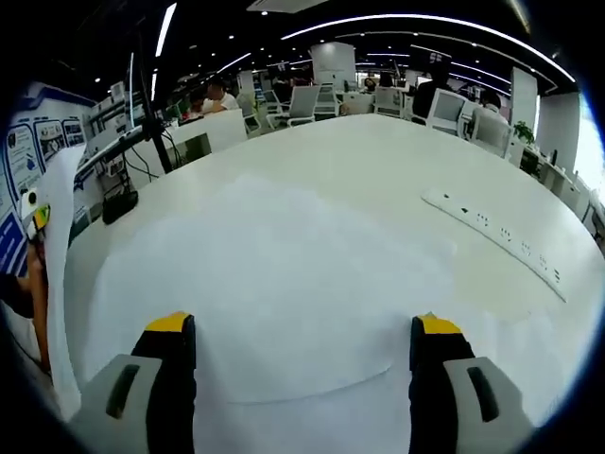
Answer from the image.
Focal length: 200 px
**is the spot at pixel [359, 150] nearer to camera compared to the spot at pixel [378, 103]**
Yes.

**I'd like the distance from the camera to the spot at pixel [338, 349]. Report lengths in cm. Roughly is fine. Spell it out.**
Ten centimetres.

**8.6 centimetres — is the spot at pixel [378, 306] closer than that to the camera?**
No.

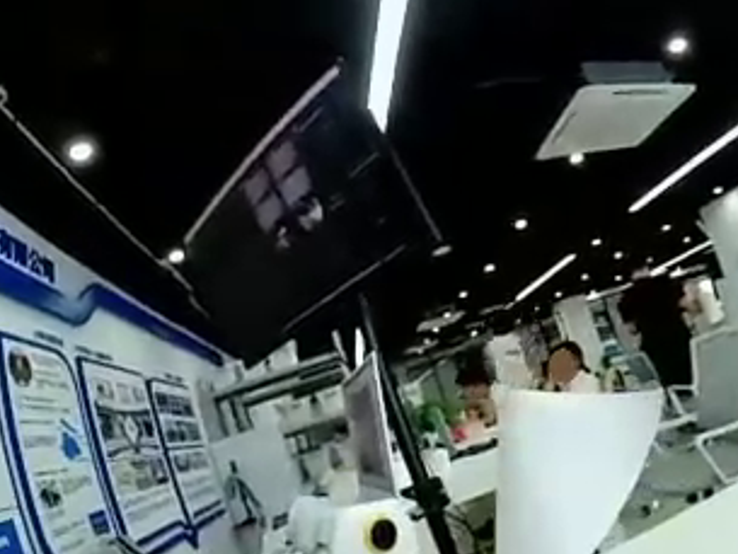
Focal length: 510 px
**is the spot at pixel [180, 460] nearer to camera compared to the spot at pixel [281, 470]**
Yes.

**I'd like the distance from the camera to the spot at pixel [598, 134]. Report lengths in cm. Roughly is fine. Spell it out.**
Three hundred twenty-nine centimetres.

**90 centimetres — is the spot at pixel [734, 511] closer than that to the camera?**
Yes.

